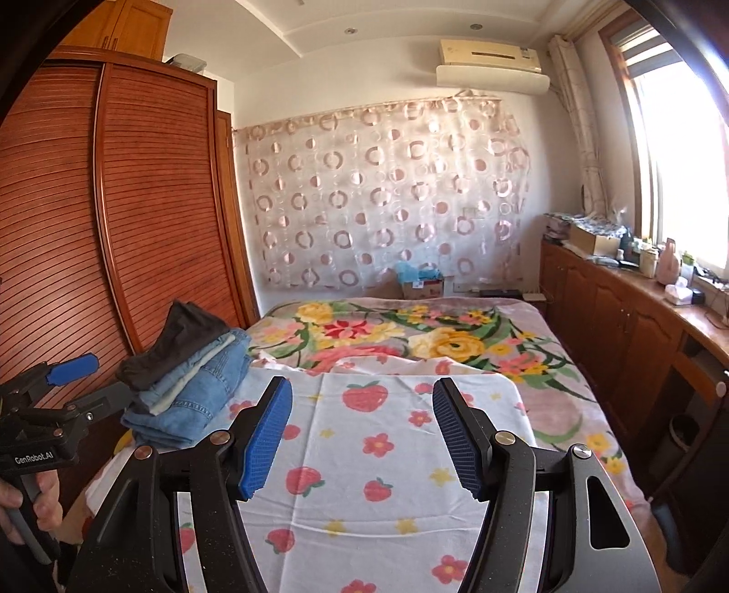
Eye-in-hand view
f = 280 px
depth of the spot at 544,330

~112.3 cm

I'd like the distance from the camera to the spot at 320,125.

~185.2 cm

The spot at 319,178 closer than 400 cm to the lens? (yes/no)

Yes

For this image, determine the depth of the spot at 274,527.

~25.7 cm

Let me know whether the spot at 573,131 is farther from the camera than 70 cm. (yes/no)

Yes

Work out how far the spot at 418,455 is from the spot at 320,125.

~226.7 cm

